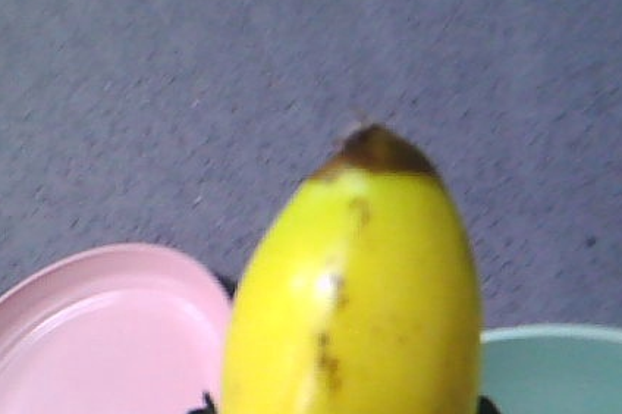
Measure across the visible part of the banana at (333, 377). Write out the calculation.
Real span: about 3.4 cm
Edges: (223, 371), (476, 385)
Span in pixels = sqrt((476 - 223)^2 + (385 - 371)^2) = 253 px
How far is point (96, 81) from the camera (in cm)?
59.9
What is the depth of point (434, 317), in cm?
9.3
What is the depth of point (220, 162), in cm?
48.1
